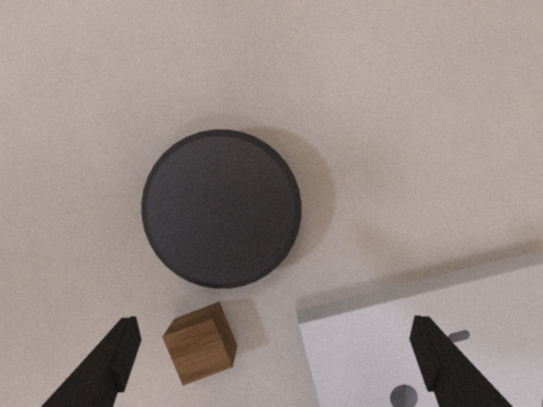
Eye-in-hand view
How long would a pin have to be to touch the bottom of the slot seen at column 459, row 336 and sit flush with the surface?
1.0 cm
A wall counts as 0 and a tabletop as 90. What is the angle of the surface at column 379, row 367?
90 deg
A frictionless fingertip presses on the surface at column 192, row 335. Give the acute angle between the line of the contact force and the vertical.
0 deg
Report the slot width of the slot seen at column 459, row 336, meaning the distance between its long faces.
0.6 cm
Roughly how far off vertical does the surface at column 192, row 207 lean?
90 deg
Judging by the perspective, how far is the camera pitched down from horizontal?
85 deg
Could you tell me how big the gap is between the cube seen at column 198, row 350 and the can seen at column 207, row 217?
1.6 cm
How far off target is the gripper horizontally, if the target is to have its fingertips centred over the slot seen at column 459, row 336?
11.3 cm
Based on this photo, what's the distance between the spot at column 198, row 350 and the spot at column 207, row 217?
7.4 cm
